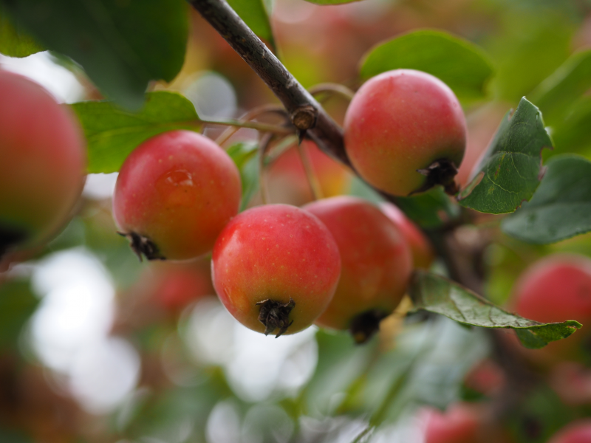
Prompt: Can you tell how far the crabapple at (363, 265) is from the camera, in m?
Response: About 0.120 m from the camera.

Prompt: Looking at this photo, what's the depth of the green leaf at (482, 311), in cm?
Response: Looks like 11.1 cm.

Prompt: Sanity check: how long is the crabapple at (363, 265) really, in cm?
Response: Somewhere around 2.7 cm.

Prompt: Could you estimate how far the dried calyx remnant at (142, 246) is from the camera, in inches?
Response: 4.3 in or so.

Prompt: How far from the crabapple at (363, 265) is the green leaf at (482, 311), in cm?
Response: 2.3 cm or so.

